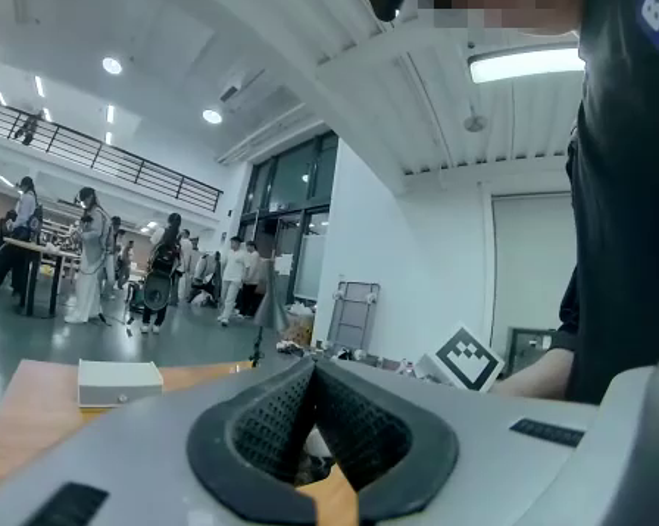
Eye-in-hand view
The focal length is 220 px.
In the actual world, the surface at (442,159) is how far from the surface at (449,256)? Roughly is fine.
They're about 1.2m apart.
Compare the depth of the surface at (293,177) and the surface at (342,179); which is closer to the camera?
That would be the surface at (342,179).
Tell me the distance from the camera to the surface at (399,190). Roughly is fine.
2.9m from the camera.
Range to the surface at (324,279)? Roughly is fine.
Maybe 3.4m.
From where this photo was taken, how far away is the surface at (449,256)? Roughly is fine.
Estimated at 2.5m.
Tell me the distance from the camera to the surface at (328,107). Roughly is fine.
Its depth is about 1.6m.
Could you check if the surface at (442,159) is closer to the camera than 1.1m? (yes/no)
no
